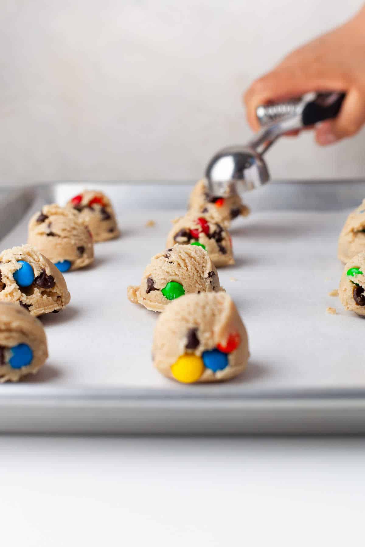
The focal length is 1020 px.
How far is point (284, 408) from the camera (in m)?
0.413
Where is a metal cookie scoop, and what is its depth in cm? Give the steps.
Position in the image: (274, 125)
Opposite edges: (208, 188), (343, 93)
Apparent size = √((343 - 208)² + (188 - 93)²) = 165 px
Physical size ≈ 10.1 cm
Depth = focal length × physical size / apparent size = 1020 × 10.1 / 165 = 62.4 cm
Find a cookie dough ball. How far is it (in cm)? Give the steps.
Position in the image: (200, 339)
Opposite edges: (152, 353), (244, 327)
Apparent size = √((244 - 152)² + (353 - 327)²) = 96 px
Physical size ≈ 4.0 cm
Depth = focal length × physical size / apparent size = 1020 × 4.0 / 96 = 42.5 cm
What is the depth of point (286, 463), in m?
0.414
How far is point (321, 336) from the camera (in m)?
0.482
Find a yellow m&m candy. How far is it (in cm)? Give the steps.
Position in the image: (187, 369)
Opposite edges: (172, 374), (203, 362)
Apparent size = √((203 - 172)² + (374 - 362)²) = 33 px
Physical size ≈ 1.4 cm
Depth = focal length × physical size / apparent size = 1020 × 1.4 / 33 = 43.3 cm
